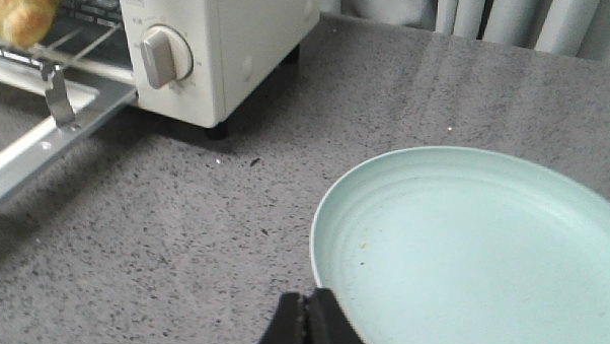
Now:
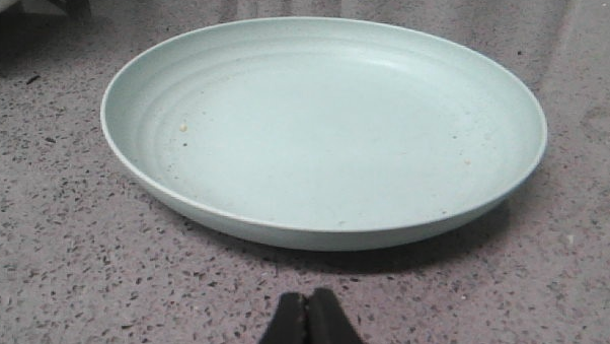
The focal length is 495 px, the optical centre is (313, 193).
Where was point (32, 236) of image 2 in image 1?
[251, 327]
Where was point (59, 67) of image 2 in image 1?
[273, 151]
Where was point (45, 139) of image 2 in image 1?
[261, 230]
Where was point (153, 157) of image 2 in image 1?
[338, 274]
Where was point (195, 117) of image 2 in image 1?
[373, 234]
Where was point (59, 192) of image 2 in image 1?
[269, 288]
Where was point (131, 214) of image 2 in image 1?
hidden
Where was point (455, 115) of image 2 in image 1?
[608, 289]
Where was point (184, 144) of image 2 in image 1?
[362, 263]
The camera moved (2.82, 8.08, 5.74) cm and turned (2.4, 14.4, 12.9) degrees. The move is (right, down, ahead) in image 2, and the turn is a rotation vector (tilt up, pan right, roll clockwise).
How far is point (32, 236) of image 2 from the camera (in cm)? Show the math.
In image 1: (251, 327)
Lens distortion: small
With the camera's turn undone = (251, 327) rotated by (-2.4, -14.4, -12.9) degrees = (154, 384)
Parallax in y = 384 − 236 = 148 px
Pixels from centre = 384 − 193 = 191 px
Depth = (focal length × move down − pixels from centre × move ahead) / parallax = (495 × 8.08 − 191 × 5.74) / 148 = (3999.6 − 1096.34) / 148 = 2903.26 / 148 = 19.6 cm
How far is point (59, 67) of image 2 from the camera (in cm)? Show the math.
In image 1: (273, 151)
Lens distortion: small
With the camera's turn undone = (273, 151) rotated by (-2.4, -14.4, -12.9) degrees = (137, 195)
Parallax in y = 195 − 67 = 128 px
Pixels from centre = 195 − 193 = 2 px
Depth = (focal length × move down − pixels from centre × move ahead) / parallax = (495 × 8.08 − 2 × 5.74) / 128 = (3999.6 − 11.48) / 128 = 3988.12 / 128 = 31.2 cm
